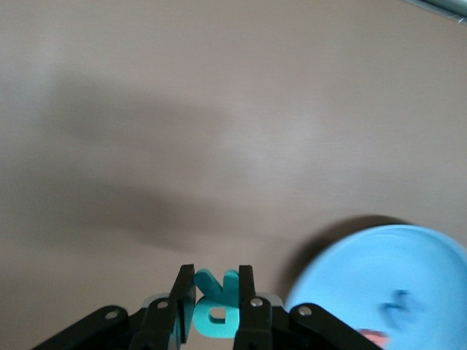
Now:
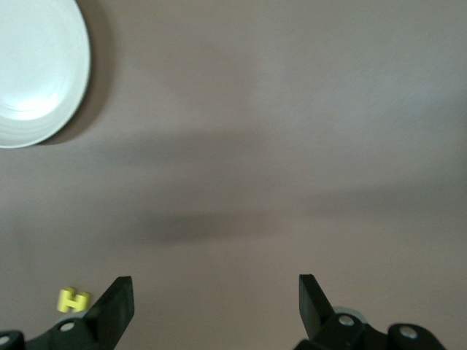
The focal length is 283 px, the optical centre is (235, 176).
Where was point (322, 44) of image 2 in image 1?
[133, 124]
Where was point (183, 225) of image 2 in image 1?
out of view
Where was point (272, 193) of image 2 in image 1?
[24, 269]
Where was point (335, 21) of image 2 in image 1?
[156, 105]
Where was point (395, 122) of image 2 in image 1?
[188, 236]
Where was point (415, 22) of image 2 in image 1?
[237, 142]
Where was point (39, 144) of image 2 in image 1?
out of view
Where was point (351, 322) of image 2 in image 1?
on the gripper
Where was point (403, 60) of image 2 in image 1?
[215, 176]
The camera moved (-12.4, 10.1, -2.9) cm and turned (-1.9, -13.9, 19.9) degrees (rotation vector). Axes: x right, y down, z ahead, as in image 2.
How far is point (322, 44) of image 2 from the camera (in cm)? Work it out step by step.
Match in image 1: (133, 124)
Lens distortion: small
Without the rotation = (133, 124) rotated by (1.9, 13.9, -19.9) degrees = (192, 142)
Disparity in x = 192 - 322 = -130 px
Pixels from centre = 192 - 235 = -43 px
Depth = (focal length * move right - pixels from centre * move ahead) / disparity = (283 * (-12.4) - (-43) * (-2.9)) / (-130) = (-3509.2 - 124.7) / (-130) = -3633.9 / (-130) = 28.0 cm
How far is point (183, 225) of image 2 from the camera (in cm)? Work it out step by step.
Match in image 1: out of view, so can't triangulate
Depth by eye: about 32.6 cm
